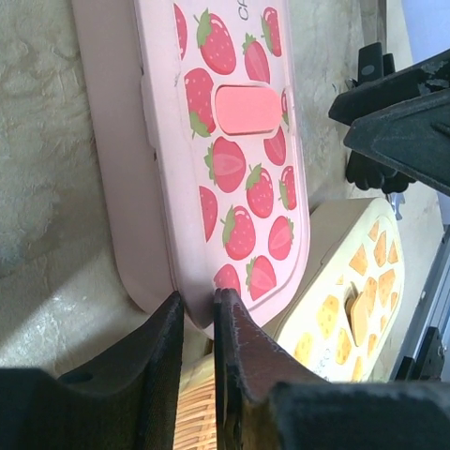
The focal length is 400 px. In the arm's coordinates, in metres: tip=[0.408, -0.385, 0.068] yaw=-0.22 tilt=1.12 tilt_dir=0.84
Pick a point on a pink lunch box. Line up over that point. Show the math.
Pink lunch box: at (188, 63)
Going straight down, the gripper lands at: (123, 285)
Gap right in the image ≈ -0.012 m, ignoring height (the point only appears right of the landing spot because of the viewpoint)
Gap up in the image ≈ 0.081 m
Image right, in the arm's axes = (cos(yaw), sin(yaw)) = (cos(-0.22), sin(-0.22)) = (0.976, -0.218)
Image up, in the arm's axes = (-sin(yaw), cos(yaw)) = (0.218, 0.976)
Move = gap right × image right + gap up × image up = -0.012 × (0.976, -0.218) + 0.081 × (0.218, 0.976) = (0.006, 0.082) m
Target = tip + move = (0.408, -0.385) + (0.006, 0.082) = (0.414, -0.303) m
Distance to move = √(0.006² + 0.082²) = 0.082 m
Lined up before the move (within 0.02 m)? 0.082 ≥ 0.02, so no
